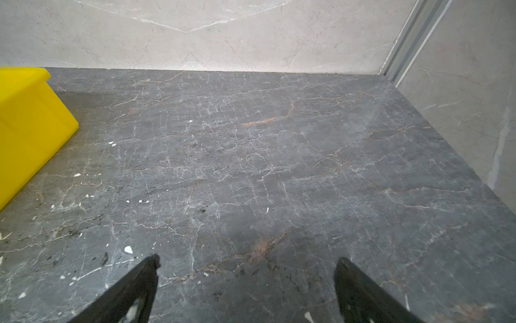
[request] If the yellow bin @ <38, 123> were nudged toward the picture's centre line, which way would it travel, right or left?
[reply] Right.
[request] If the two vertical halves of the frame changed places, would the yellow bin @ <38, 123> be found to the right of the centre line?
[reply] Yes.
